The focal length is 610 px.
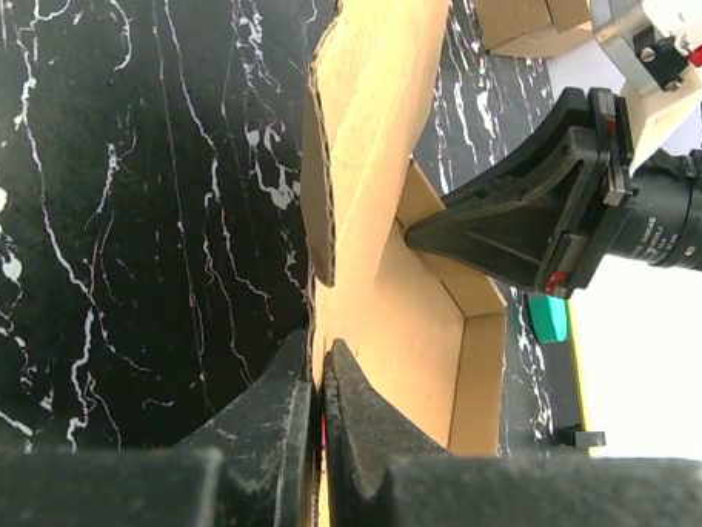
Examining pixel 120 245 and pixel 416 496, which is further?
pixel 120 245

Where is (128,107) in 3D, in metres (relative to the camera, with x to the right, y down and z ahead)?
(-0.084, -0.059, 0.225)

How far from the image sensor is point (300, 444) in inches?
3.32

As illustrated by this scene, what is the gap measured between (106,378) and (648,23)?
245 mm

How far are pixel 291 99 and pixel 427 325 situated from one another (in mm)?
157

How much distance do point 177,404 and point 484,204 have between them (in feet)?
0.642

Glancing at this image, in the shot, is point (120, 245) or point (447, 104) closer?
point (120, 245)

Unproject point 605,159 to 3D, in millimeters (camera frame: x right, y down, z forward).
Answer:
(116, -47, 280)

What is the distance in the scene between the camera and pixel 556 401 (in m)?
0.544

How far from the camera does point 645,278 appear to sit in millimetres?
573

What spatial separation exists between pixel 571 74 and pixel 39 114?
0.714 meters

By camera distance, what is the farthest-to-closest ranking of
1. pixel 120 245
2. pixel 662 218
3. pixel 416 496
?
pixel 662 218, pixel 120 245, pixel 416 496

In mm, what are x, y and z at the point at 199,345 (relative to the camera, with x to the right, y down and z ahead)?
(-59, 32, 231)

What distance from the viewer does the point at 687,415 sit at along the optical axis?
21.67 inches

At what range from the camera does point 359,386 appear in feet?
0.354

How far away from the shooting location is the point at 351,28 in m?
0.113

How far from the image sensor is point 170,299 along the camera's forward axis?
8.81 inches

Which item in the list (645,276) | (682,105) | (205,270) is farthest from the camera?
(645,276)

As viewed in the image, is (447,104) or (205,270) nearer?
(205,270)

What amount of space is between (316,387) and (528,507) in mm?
83

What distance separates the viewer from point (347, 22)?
10.9cm

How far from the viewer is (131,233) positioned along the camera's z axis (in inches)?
8.48

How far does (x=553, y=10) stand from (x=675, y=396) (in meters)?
0.360
